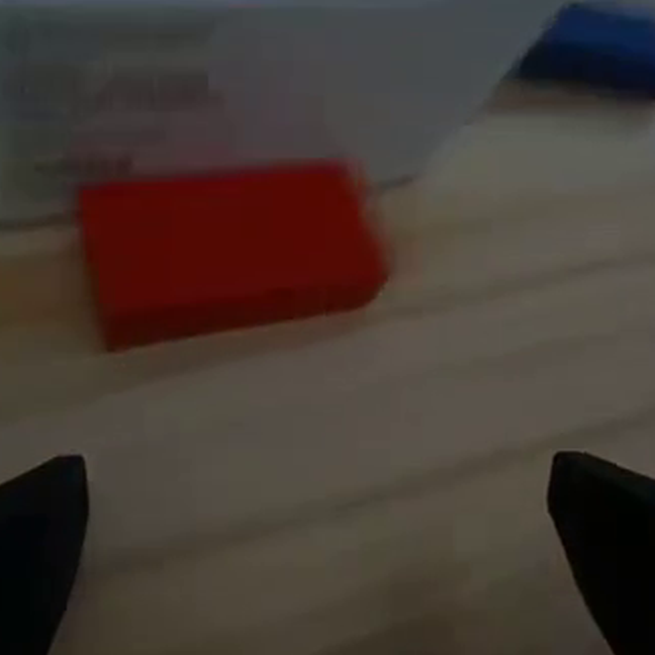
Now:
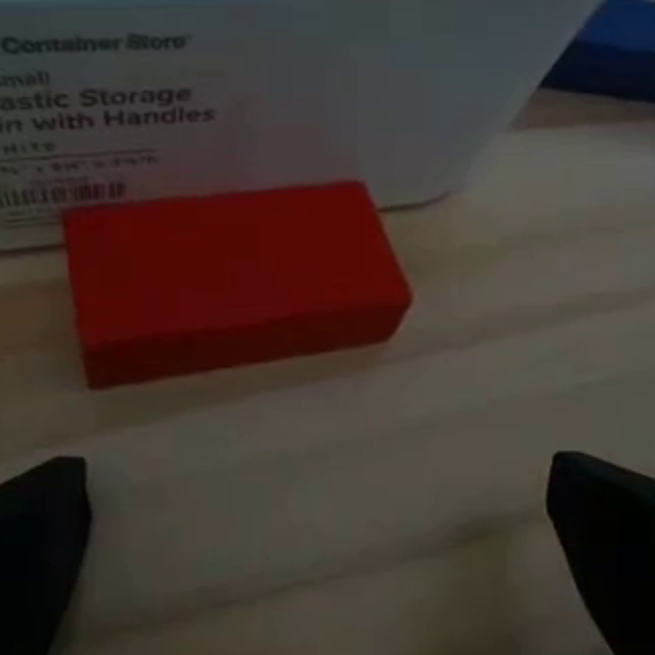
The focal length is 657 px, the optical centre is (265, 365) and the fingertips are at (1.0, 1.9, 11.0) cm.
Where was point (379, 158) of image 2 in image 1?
[358, 142]
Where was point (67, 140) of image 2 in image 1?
[89, 120]
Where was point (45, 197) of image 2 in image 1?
[61, 171]
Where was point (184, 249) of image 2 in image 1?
[188, 221]
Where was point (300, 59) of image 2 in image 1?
[298, 57]
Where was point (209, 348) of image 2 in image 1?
[212, 313]
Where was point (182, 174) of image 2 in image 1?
[187, 151]
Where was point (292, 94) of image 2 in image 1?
[288, 85]
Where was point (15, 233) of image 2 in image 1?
[32, 203]
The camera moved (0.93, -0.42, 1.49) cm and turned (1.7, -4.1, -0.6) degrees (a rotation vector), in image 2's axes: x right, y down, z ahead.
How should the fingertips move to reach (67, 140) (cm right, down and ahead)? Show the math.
In image 1: (89, 120)
Lens distortion: small
Corrected for the turn = (89, 120) rotated by (-1.7, 4.1, 0.6) degrees = (142, 144)
Parallax in x = 142 - 67 = 75 px
Pixels from centre = 142 - 265 = -123 px
Depth = (focal length * move right - pixels from centre * move ahead) / parallax = (657 * 0.93 - (-123) * 1.49) / 75 = (611.01 - (-183.27)) / 75 = 794.28 / 75 = 10.6 cm
Right of the camera = (x - centre x) * depth / focal length = (67 - 265) * 10.6 / 657 = -3.2 cm
Down from the camera = (y - centre y) * depth / focal length = (140 - 365) * 10.6 / 657 = -3.6 cm
From the fingertips = (right, down, depth) - fingertips = (-3.2, -3.6, 10.6) - (1.0, 1.9, 11.0) = (-4.2, -5.5, -0.4) cm
Between the fingers? no
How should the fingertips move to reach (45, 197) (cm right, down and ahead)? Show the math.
In image 1: (61, 171)
Lens distortion: small
Corrected for the turn = (61, 171) rotated by (-1.7, 4.1, 0.6) degrees = (115, 194)
Parallax in x = 115 - 45 = 70 px
Pixels from centre = 115 - 265 = -150 px
Depth = (focal length * move right - pixels from centre * move ahead) / parallax = (657 * 0.93 - (-150) * 1.49) / 70 = (611.01 - (-223.5)) / 70 = 834.51 / 70 = 11.9 cm
Right of the camera = (x - centre x) * depth / focal length = (45 - 265) * 11.9 / 657 = -4.0 cm
Down from the camera = (y - centre y) * depth / focal length = (197 - 365) * 11.9 / 657 = -3.0 cm
From the fingertips = (right, down, depth) - fingertips = (-4.0, -3.0, 11.9) - (1.0, 1.9, 11.0) = (-5.0, -4.9, 0.9) cm
Between the fingers? no
